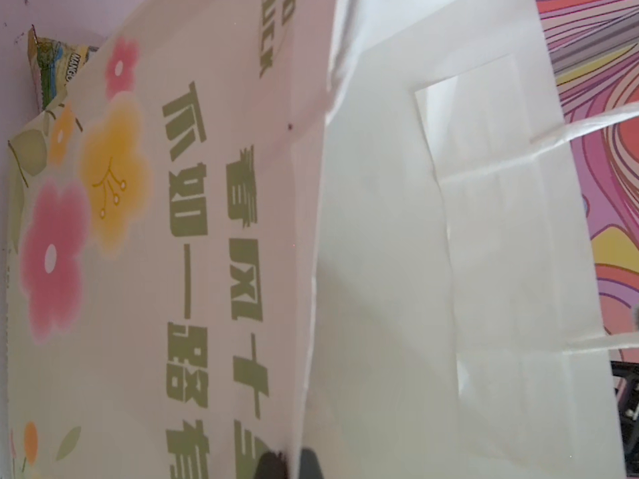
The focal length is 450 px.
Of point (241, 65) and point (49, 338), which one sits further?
point (49, 338)

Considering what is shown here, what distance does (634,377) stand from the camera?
37.4 cm

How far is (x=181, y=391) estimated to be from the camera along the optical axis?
0.109 meters

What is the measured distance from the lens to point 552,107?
0.192m

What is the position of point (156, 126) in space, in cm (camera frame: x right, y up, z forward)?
(-4.8, 3.1, 12.5)

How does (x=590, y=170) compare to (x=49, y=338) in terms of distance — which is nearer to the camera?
(x=49, y=338)

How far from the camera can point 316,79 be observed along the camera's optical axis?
0.081 m

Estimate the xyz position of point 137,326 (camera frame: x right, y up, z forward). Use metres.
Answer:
(-0.054, -0.024, 0.129)

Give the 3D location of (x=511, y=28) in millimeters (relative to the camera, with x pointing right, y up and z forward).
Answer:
(72, 75, 176)

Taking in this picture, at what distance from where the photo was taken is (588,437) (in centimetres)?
20.7

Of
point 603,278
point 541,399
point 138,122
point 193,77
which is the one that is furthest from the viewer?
point 603,278

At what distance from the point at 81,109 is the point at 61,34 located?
0.214 metres

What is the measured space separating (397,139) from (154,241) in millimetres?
131

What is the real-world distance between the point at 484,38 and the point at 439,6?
2.4cm

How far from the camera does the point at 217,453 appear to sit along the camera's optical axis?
98mm

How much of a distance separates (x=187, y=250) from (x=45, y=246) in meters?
0.125

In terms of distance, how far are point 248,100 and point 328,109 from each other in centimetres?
2.3

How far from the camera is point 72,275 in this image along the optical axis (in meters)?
0.169

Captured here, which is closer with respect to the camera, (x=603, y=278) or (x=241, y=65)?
(x=241, y=65)

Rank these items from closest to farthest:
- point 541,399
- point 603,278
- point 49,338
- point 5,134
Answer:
1. point 49,338
2. point 541,399
3. point 5,134
4. point 603,278

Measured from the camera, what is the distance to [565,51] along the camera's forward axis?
83.7cm

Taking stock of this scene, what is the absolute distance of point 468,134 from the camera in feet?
0.664

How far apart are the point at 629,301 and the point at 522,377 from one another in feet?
2.245
